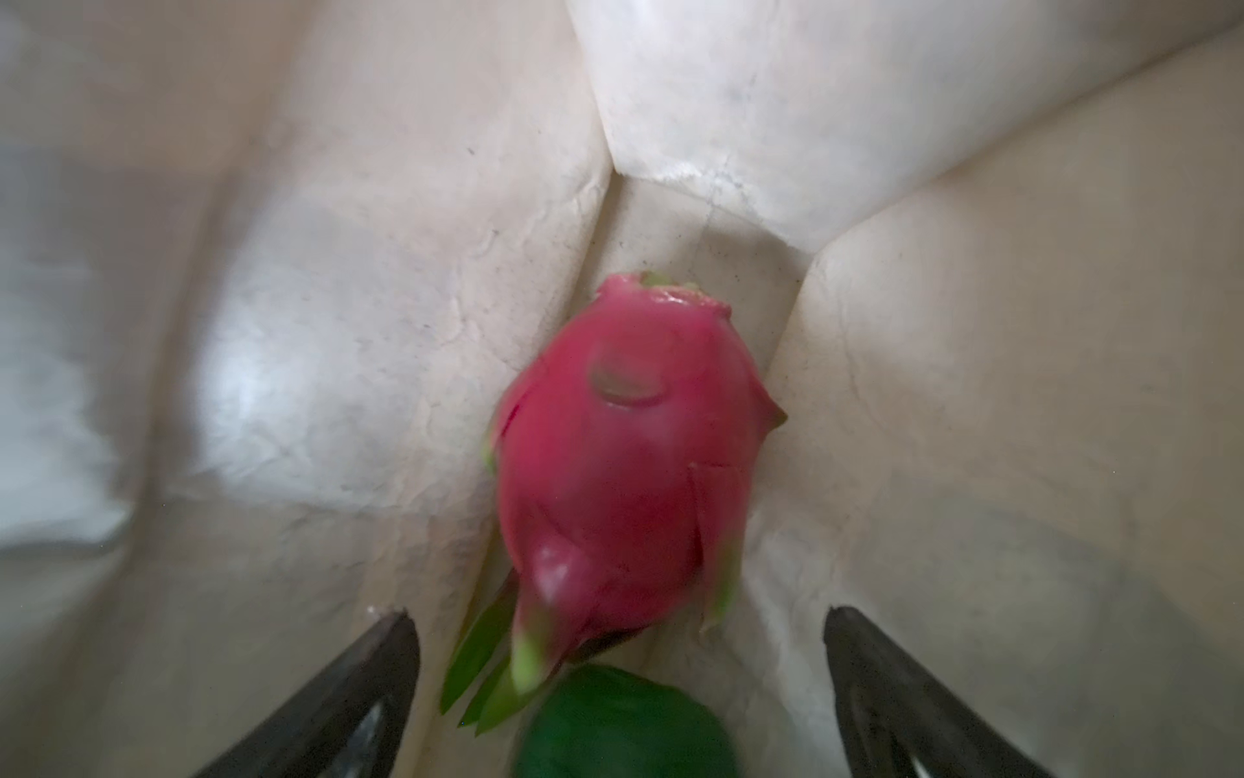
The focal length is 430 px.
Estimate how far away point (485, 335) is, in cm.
15.0
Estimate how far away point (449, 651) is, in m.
0.173
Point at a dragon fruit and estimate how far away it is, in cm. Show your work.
Pixel: (637, 417)
Endpoints: (498, 480), (741, 551)
Size in pixels = √((741 − 498)² + (551 − 480)²) = 253 px
True size ≈ 7.1 cm
Depth = focal length × true size ÷ size in pixels = 430 × 7.1 ÷ 253 = 12.1 cm
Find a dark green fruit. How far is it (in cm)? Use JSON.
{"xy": [671, 733], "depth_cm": 13.6}
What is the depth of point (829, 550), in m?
0.140
